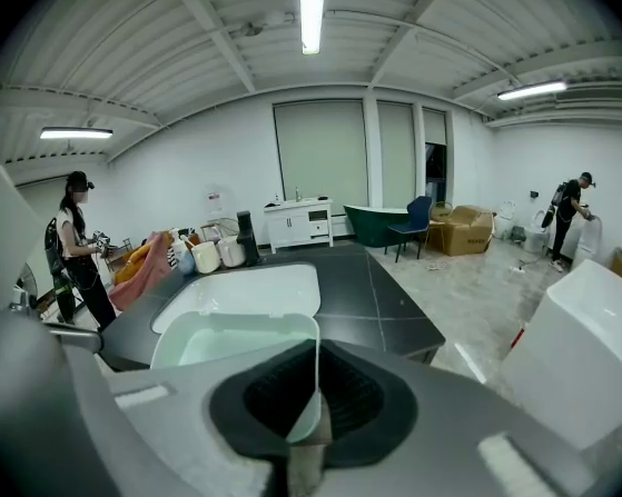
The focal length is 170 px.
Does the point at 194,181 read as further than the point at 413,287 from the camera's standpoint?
Yes

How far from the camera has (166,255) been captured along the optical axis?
1.331m

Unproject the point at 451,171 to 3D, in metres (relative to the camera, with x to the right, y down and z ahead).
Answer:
(2.885, -1.644, 2.704)

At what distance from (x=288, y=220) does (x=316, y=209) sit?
44.8 centimetres

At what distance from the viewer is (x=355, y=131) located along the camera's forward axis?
2.678m

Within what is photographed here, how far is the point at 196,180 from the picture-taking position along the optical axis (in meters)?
2.640

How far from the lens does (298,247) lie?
2.841 meters

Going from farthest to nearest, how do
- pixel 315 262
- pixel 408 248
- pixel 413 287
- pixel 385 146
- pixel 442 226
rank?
pixel 385 146 → pixel 408 248 → pixel 442 226 → pixel 413 287 → pixel 315 262

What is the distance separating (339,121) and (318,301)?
333.7cm

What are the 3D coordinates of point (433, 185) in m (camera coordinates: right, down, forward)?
(2.651, -1.423, 3.060)

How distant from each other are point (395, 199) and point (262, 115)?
9.440 ft

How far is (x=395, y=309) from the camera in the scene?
11.21 inches

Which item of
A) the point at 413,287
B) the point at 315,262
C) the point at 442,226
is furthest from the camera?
the point at 442,226

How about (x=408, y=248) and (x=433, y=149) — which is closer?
(x=408, y=248)

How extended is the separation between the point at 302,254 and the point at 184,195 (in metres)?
3.292

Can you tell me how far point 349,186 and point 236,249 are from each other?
2881 mm

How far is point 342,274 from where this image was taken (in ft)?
1.457

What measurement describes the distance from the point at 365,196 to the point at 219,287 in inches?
122.28

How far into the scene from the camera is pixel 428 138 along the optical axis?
260.6cm

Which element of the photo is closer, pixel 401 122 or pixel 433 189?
pixel 401 122

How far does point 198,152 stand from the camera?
8.195 feet

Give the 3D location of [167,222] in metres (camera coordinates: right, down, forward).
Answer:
(-2.880, -0.541, 2.814)

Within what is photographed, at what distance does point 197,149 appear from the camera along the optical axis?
2.477 meters
